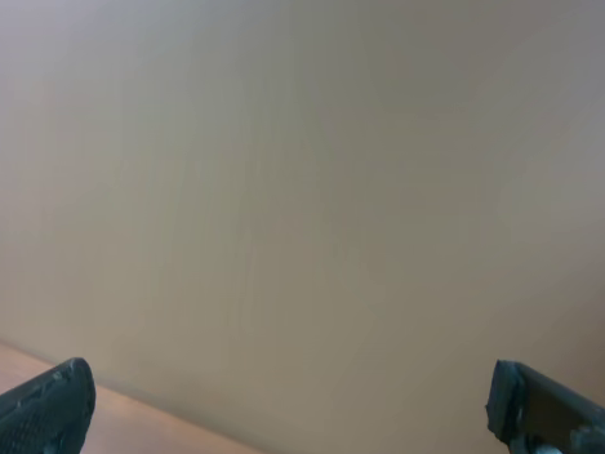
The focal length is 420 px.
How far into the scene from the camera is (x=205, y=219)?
65.6cm

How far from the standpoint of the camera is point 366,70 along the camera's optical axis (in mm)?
544

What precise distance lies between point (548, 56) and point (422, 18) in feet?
0.501

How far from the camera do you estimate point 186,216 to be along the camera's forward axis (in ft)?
2.186

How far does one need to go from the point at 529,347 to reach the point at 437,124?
0.310m

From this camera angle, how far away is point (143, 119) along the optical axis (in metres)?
0.660

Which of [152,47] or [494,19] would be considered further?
[152,47]

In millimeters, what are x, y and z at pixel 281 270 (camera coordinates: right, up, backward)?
(-31, -65, -630)

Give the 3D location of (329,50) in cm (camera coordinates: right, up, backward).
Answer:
(3.6, 23.4, -55.5)

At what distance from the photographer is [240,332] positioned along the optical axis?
67.2 cm

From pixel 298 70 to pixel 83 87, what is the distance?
376mm

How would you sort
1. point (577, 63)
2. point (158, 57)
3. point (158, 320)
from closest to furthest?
point (577, 63) < point (158, 57) < point (158, 320)

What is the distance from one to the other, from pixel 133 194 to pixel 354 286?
39.2cm

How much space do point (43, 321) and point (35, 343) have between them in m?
0.057

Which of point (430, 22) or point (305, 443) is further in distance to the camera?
point (305, 443)

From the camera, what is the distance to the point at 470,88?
1.673 ft

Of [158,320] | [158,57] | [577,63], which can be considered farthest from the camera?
[158,320]

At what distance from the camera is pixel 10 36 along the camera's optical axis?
0.712 m

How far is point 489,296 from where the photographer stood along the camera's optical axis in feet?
1.784

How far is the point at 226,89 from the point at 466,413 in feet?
1.877

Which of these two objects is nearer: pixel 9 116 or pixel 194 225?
pixel 194 225

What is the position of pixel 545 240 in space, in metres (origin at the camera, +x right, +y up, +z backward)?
(0.297, -0.017, -0.511)

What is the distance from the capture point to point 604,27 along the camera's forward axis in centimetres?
46.5
